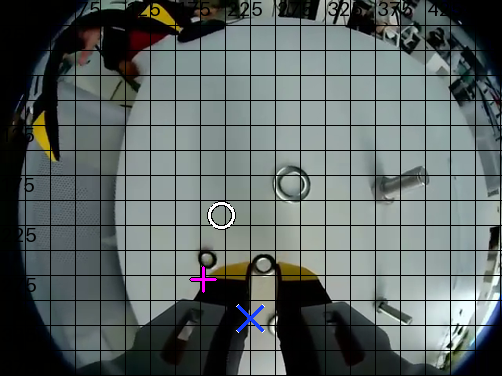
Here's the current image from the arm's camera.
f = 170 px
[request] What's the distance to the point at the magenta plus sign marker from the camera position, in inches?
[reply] Roughly 5.1 in.
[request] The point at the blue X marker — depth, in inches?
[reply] The camera is 4.8 in from the point at the blue X marker.
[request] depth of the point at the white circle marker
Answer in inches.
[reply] Roughly 5.6 in.
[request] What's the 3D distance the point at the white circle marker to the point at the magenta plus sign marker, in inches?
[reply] The distance is about 2.5 in.
